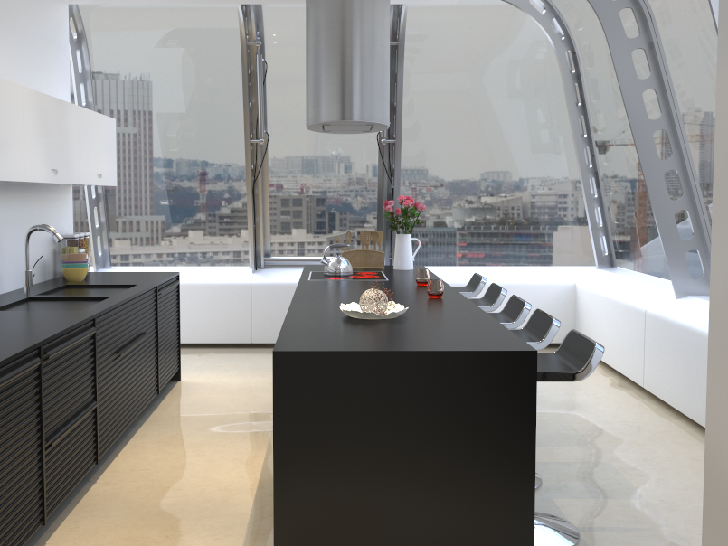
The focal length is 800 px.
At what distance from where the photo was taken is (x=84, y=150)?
5.29 m

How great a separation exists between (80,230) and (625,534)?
238 inches

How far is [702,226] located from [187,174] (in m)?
4.55

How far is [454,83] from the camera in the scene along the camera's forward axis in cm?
743

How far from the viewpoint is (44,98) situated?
453 cm

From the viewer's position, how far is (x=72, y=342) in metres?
3.58

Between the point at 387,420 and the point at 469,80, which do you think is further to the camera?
the point at 469,80

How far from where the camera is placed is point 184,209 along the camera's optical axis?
7779mm

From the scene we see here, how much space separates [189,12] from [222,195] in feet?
5.72

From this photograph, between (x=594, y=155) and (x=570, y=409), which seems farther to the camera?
(x=594, y=155)

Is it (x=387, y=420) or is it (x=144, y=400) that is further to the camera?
(x=144, y=400)

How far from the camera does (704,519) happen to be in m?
2.67

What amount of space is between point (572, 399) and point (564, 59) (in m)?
3.17

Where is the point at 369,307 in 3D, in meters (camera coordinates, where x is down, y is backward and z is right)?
(0.17, -3.89, 0.03)

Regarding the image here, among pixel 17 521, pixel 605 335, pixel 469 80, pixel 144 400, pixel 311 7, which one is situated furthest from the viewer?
pixel 469 80

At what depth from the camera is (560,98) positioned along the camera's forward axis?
296 inches

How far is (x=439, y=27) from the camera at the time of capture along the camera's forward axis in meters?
7.16

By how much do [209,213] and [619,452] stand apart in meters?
4.64

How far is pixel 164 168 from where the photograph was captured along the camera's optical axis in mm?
7624

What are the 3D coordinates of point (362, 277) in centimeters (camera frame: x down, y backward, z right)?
(3, -576, -1)

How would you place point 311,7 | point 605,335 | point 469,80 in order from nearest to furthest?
point 311,7
point 605,335
point 469,80

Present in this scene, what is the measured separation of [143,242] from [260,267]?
1.18m

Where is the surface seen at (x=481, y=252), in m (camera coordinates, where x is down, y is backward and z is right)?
(-0.21, -8.06, 1.17)
